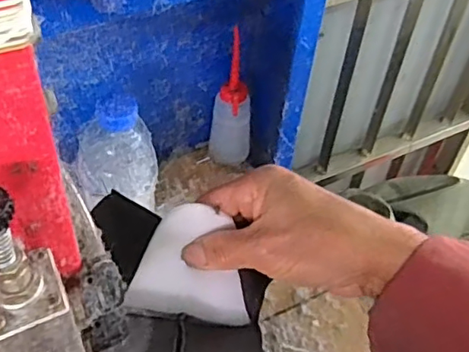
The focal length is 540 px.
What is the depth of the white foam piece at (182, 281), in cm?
35.2
